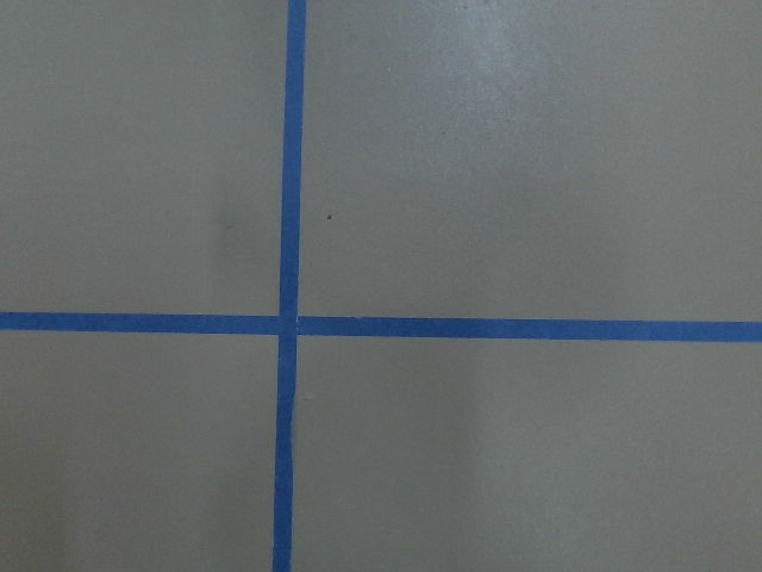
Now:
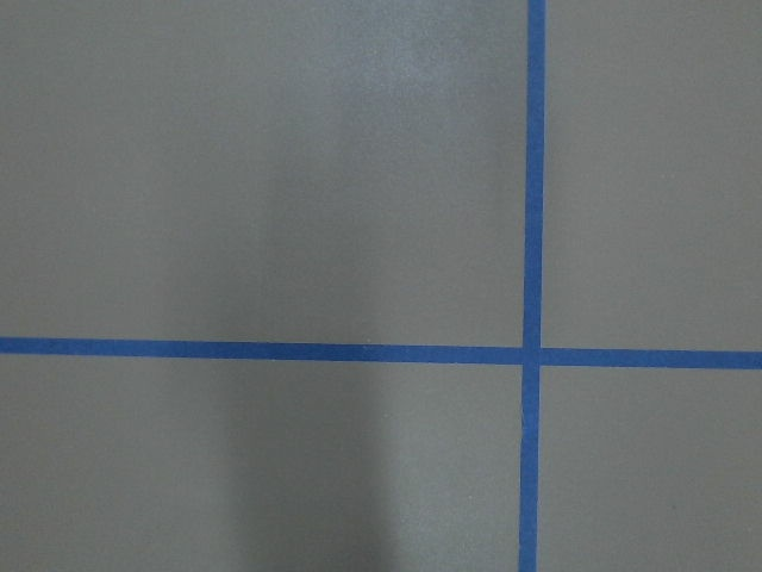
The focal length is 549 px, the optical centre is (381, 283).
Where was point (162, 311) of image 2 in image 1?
[642, 286]
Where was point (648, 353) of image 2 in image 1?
out of view
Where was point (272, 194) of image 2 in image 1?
out of view
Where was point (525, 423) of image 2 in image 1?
out of view
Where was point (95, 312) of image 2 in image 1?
[560, 288]
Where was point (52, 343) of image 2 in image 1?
[507, 325]
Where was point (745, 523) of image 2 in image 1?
out of view
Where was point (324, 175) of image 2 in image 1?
out of view
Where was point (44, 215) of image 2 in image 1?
[496, 175]
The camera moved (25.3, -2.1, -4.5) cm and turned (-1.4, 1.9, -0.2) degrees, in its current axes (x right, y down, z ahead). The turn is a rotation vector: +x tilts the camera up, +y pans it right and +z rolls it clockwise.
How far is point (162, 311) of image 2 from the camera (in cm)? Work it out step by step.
Same point in image 1: (642, 286)
Lens distortion: small
With the camera's turn undone = (642, 286) rotated by (1.4, -1.9, 0.2) degrees = (620, 274)
Parallax in x = 620 - 162 = 458 px
Pixels from centre = 620 - 381 = 239 px
Depth = (focal length * move right - pixels from centre * move ahead) / parallax = (549 * 25.3 - 239 * (-4.5)) / 458 = (13889.7 - (-1075.5)) / 458 = 14965.2 / 458 = 32.7 cm
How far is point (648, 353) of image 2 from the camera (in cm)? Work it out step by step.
Same point in image 1: out of view, so can't triangulate
Depth by eye: about 31.4 cm
